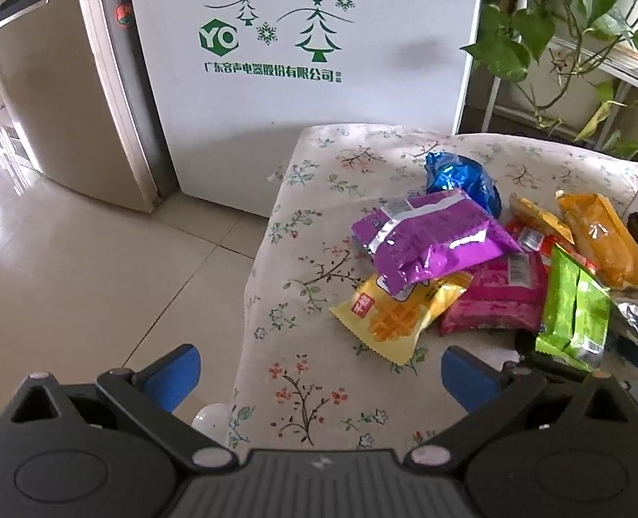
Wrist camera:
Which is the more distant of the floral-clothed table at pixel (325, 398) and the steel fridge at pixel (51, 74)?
steel fridge

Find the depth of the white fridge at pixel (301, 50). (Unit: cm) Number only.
41.9

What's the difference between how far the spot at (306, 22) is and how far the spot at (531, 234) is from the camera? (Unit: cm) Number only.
10.9

